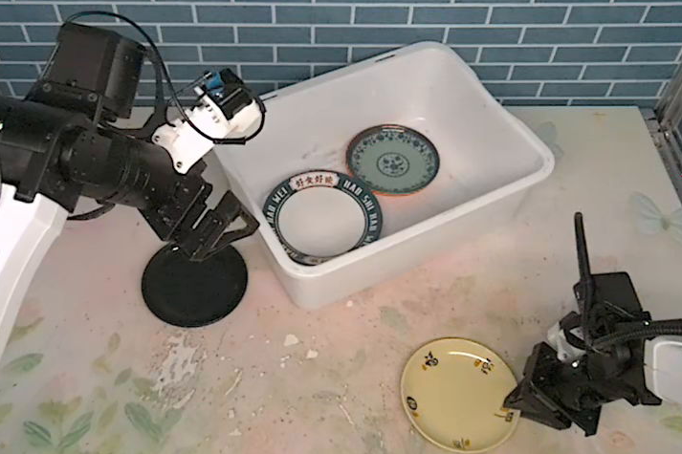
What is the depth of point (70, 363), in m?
0.94
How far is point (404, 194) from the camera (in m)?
1.10
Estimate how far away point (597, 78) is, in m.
1.22
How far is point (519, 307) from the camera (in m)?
1.00
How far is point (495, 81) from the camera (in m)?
1.22
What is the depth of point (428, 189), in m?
1.10
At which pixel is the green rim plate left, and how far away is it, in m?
(319, 218), 1.068 m
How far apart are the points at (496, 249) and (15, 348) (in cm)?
70.0
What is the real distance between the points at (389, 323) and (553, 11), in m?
0.56
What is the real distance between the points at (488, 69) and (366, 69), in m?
0.25
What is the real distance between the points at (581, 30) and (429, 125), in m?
0.29
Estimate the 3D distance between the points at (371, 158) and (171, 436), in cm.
52.9
